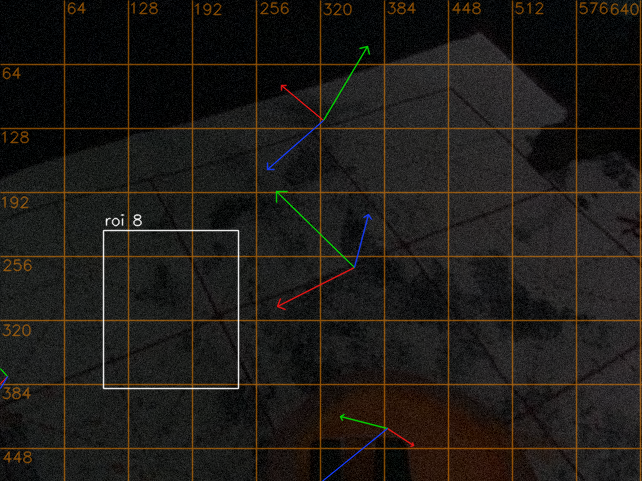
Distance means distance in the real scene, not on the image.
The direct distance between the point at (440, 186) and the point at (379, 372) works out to 13 cm.
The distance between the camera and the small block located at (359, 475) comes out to 15 cm.
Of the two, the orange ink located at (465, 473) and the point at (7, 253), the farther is the point at (7, 253).
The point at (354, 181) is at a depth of 36 cm.
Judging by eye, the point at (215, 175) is 36 cm from the camera.
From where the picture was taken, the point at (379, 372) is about 27 cm away.
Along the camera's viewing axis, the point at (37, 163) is 36 cm out.
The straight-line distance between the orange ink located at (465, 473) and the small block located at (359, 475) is 10 cm.
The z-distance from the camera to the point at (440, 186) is 36 cm.
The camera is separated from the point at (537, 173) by 36 cm.
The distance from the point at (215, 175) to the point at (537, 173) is 18 cm.
